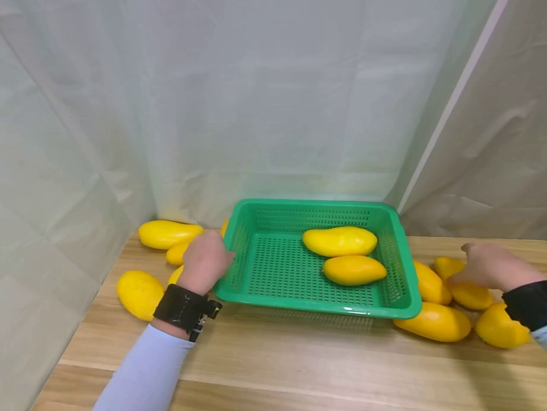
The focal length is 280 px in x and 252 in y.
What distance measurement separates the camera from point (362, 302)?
56.7 centimetres

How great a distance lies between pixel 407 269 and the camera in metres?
0.50

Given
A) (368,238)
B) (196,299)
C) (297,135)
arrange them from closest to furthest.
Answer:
(196,299), (297,135), (368,238)

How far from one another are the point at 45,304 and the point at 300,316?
0.46 metres

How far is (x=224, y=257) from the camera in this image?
44.7cm

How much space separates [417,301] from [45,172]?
2.198 feet

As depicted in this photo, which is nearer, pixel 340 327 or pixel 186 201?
pixel 340 327

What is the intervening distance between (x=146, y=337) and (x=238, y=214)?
1.051ft

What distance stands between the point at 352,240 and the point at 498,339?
0.28m

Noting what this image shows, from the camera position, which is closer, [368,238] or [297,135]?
[297,135]

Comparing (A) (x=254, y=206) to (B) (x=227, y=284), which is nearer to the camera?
(B) (x=227, y=284)

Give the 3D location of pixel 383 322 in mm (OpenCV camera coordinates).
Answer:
(205, 241, 537)

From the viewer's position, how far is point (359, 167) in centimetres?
56.7

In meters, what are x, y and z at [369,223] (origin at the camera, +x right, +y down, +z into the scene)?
(0.214, 0.045, 0.643)

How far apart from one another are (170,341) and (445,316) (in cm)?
44.5

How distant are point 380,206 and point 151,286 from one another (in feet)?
1.65

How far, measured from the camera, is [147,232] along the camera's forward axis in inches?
25.49

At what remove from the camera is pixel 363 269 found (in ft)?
1.83

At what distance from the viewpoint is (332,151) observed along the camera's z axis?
53.1cm

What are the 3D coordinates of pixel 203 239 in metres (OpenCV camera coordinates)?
(-0.119, 0.062, 0.461)

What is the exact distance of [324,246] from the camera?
0.60m

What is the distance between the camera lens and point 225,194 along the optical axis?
0.62 m

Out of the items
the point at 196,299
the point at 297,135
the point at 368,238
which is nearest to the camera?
the point at 196,299
